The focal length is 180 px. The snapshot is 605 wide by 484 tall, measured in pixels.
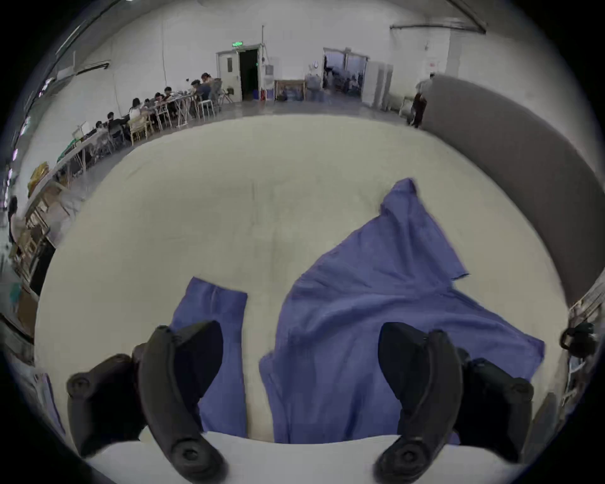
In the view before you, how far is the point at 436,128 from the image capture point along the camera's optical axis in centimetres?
80.9

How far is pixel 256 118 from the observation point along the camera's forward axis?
761 millimetres

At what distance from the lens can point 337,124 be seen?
2.284 ft

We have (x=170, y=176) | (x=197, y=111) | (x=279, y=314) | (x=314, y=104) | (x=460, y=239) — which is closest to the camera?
(x=279, y=314)

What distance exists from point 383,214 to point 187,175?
460 millimetres

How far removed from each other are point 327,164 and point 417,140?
2.288ft

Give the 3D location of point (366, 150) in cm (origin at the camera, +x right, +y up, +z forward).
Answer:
(20.3, 29.3, 49.4)

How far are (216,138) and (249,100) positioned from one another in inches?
256.50

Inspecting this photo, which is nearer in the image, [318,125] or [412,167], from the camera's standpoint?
[412,167]

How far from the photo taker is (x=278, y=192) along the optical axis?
0.322 metres

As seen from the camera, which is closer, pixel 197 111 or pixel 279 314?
pixel 279 314

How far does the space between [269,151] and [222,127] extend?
1.481 feet

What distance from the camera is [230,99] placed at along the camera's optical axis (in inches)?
172.82

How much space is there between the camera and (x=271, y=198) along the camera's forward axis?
1.018 feet

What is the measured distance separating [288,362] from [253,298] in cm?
8.1

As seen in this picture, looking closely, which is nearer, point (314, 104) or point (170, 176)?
point (170, 176)

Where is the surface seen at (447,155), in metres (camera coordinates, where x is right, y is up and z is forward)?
(0.717, 0.432, 0.622)

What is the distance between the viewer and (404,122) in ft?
12.902

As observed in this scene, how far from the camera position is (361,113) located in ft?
12.786

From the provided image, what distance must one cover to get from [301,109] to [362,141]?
169.03 inches

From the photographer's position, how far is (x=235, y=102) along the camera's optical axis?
15.282ft

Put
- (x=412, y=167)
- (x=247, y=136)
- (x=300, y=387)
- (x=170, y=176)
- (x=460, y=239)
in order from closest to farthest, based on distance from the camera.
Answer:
(x=300, y=387), (x=460, y=239), (x=170, y=176), (x=412, y=167), (x=247, y=136)

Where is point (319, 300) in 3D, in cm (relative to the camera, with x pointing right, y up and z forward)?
(2.0, -6.6, 19.6)
